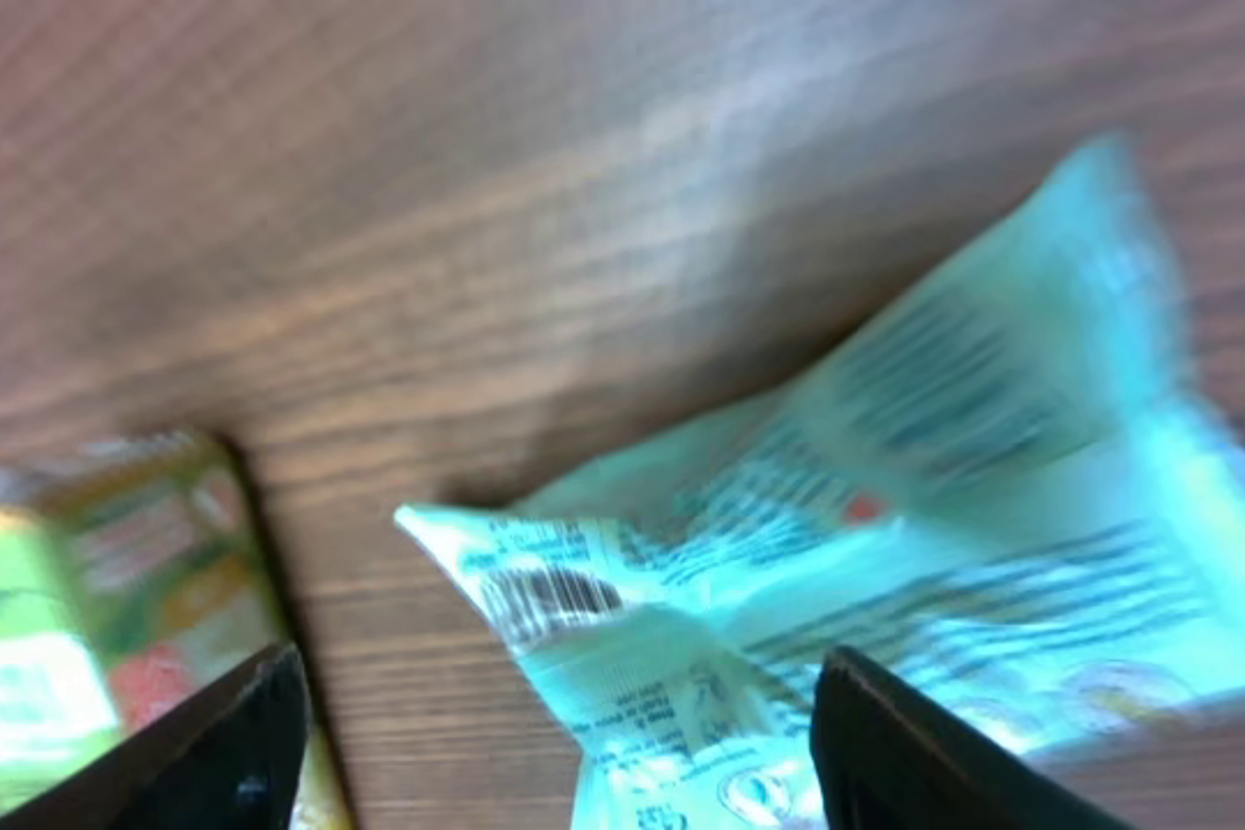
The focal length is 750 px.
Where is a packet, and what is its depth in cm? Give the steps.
Location: (981, 508)
Endpoints: (575, 739), (1206, 404)
Apparent span = sqrt((1206 - 575)^2 + (739 - 404)^2) = 714 px
Physical span ≈ 11.0 cm
Depth = focal length * physical span / apparent span = 750 * 11.0 / 714 = 11.6 cm
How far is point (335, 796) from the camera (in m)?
0.182
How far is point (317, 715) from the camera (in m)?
0.183
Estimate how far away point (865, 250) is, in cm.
12.1
